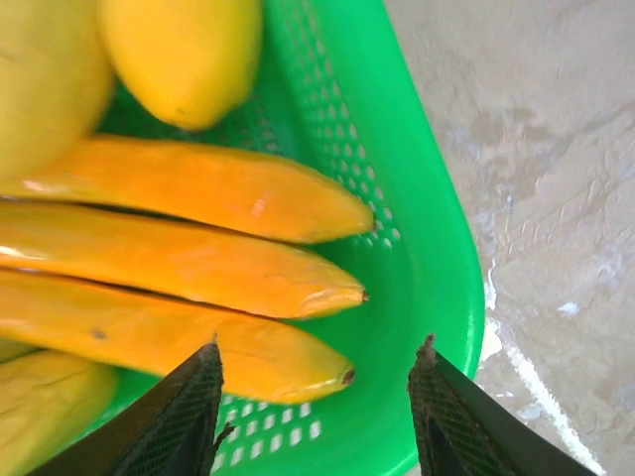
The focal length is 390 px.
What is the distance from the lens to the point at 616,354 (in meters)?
0.206

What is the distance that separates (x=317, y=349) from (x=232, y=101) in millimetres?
111

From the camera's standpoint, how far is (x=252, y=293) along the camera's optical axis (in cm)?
14.1

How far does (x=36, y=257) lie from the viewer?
0.167 m

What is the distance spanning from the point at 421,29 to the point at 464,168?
0.248 feet

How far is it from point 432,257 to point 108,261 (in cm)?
12.8

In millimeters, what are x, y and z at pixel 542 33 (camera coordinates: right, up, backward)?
(117, 104, -199)

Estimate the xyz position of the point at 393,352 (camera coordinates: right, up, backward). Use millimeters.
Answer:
(26, -39, -130)

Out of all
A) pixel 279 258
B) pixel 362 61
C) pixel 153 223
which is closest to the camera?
pixel 362 61

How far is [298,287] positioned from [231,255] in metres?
0.029

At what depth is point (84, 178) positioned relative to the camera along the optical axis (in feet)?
0.538

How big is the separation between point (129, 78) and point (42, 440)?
155mm

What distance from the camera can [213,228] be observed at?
162 mm

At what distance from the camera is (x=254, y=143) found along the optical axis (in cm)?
20.5

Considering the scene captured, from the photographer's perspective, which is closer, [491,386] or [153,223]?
[153,223]

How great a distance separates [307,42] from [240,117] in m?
0.074

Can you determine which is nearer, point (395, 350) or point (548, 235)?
point (395, 350)

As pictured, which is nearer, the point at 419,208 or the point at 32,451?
the point at 419,208

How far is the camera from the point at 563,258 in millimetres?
205

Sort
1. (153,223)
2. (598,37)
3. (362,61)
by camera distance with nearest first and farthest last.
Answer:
(362,61) < (153,223) < (598,37)

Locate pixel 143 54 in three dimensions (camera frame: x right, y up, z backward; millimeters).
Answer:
(-68, 72, -153)

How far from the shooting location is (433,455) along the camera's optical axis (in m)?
0.081

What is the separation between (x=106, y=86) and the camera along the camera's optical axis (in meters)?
0.166
